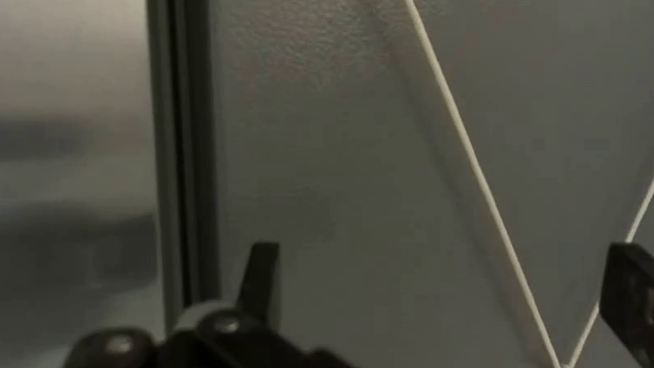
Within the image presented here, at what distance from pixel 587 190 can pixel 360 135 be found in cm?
13.2

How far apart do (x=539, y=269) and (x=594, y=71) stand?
0.316 feet

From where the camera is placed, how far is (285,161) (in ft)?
0.653

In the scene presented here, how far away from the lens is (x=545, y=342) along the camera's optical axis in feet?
0.892

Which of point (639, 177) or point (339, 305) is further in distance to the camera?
point (639, 177)

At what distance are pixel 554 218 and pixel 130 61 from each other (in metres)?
0.197

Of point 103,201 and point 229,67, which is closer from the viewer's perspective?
point 103,201

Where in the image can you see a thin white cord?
[465, 139]

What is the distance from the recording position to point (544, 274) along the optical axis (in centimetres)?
27.0

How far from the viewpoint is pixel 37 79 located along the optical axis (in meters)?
0.150

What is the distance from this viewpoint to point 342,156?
0.211m

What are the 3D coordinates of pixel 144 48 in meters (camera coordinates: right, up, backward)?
(-0.050, 0.037, -0.164)

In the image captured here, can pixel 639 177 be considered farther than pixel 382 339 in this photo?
Yes

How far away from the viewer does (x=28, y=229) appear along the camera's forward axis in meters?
0.151

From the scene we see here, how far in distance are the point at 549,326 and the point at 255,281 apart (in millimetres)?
189

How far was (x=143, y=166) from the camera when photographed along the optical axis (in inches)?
6.51

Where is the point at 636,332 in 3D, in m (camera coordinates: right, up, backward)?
(0.074, -0.036, -0.142)

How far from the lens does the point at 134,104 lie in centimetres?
16.3
